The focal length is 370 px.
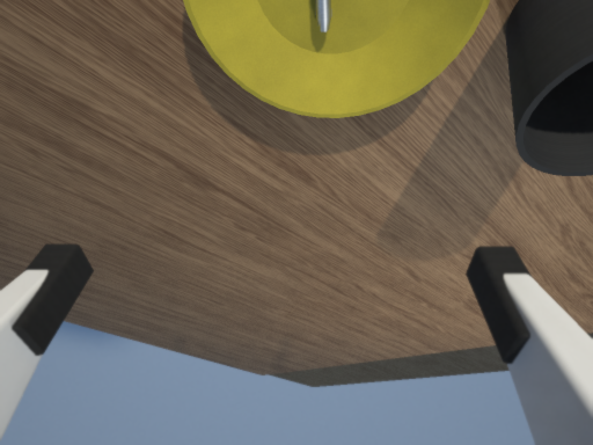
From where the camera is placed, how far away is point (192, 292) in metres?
0.578

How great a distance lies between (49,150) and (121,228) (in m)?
0.128

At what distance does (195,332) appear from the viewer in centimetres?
76.3

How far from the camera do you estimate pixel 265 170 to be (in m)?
0.320

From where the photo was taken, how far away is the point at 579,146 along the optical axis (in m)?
0.185

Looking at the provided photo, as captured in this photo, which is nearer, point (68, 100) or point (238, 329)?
point (68, 100)

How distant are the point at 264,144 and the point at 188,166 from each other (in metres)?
0.078

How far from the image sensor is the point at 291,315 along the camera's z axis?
0.625m

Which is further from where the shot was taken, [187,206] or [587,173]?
[187,206]

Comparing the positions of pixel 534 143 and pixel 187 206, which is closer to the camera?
pixel 534 143

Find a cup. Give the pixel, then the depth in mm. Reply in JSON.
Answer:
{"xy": [537, 68], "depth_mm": 153}

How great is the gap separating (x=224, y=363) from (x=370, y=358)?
40.8 cm

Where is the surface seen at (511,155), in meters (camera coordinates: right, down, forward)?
(0.164, -0.051, 0.279)

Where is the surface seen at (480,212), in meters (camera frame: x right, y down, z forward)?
(0.171, -0.009, 0.341)

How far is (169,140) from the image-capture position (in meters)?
0.300

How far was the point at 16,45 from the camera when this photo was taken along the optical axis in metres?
0.240

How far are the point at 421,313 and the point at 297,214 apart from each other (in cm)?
30.7

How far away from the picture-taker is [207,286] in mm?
552
